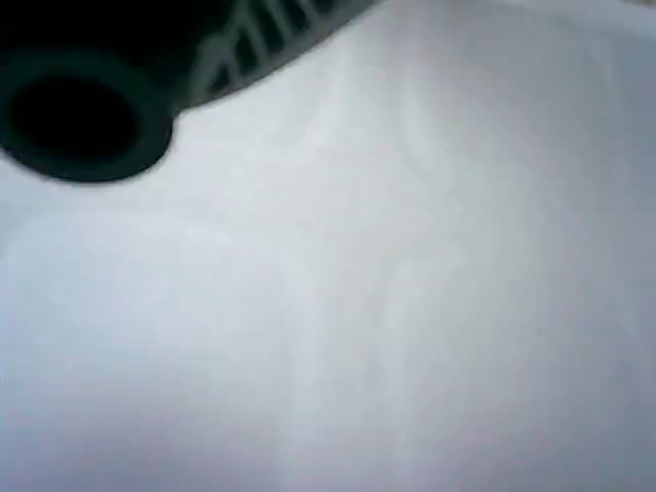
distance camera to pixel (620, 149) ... 18.1 cm.
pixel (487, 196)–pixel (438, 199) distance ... 2.0 cm.
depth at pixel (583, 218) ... 19.2 cm.
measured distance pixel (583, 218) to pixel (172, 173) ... 16.9 cm.
